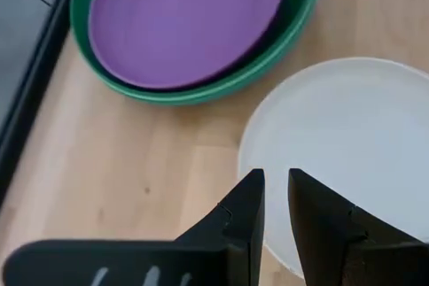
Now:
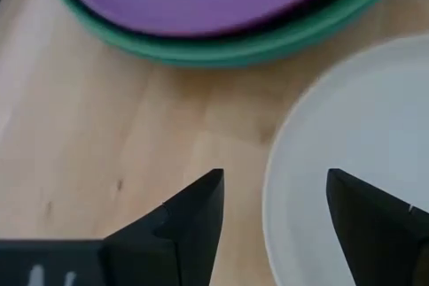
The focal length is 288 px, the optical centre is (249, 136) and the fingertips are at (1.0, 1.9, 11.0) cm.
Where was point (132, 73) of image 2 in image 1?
[145, 114]
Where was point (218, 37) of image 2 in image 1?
[201, 82]
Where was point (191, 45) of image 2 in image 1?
[183, 91]
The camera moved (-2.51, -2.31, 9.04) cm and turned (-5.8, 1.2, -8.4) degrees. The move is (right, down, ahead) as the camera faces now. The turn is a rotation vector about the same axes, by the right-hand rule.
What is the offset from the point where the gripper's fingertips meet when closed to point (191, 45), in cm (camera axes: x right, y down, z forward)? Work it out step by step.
Same point in image 1: (183, 91)
Lens distortion: small
Without the rotation = (183, 91) rotated by (5.8, -1.2, 8.4) degrees = (185, 50)
Parallax in x = 185 - 191 = -6 px, too small to triangulate
Depth: about 15.0 cm
Right of the camera = (x - centre x) * depth / focal length = (191 - 249) * 15.0 / 288 = -3.0 cm
Down from the camera = (y - centre y) * depth / focal length = (45 - 136) * 15.0 / 288 = -4.7 cm
Offset = (right, down, depth) - fingertips = (-3.0, -4.7, 15.0) - (1.0, 1.9, 11.0) = (-4.0, -6.6, 4.0) cm
Between the fingers? no
